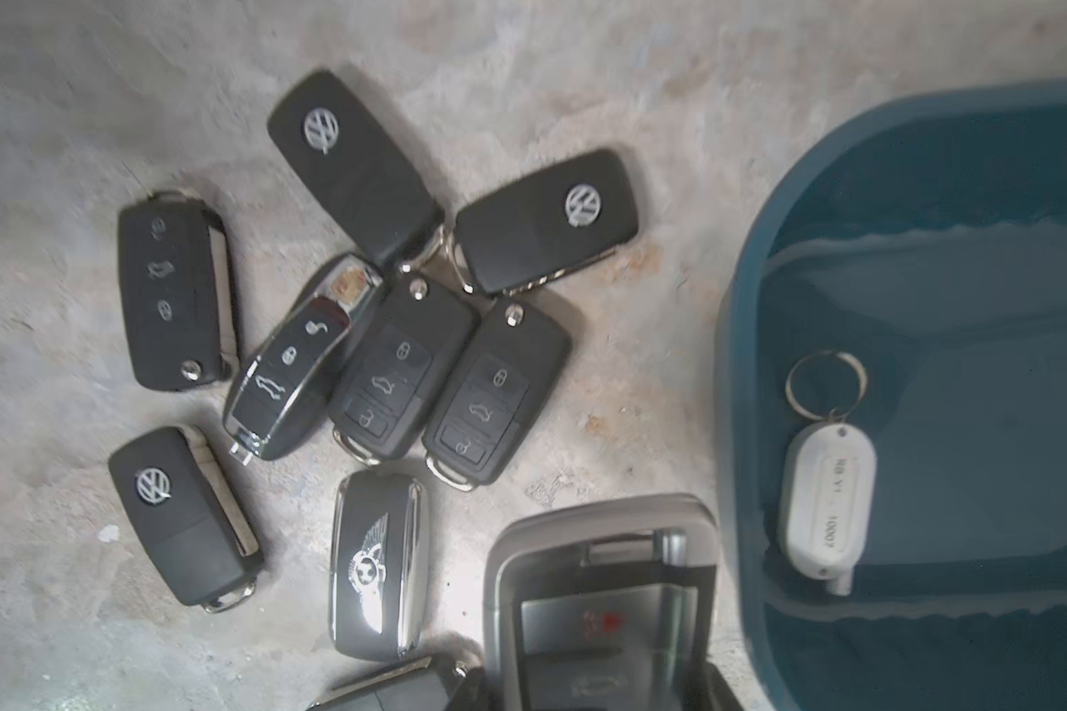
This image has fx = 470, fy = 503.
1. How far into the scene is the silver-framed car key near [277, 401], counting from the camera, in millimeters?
172 millimeters
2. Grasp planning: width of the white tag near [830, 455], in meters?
0.032 meters
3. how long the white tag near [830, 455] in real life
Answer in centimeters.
5.5 centimeters
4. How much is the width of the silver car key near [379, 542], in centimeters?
3.6 centimeters
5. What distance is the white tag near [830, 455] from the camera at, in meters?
0.169 meters
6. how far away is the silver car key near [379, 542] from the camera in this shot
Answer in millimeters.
175 millimeters
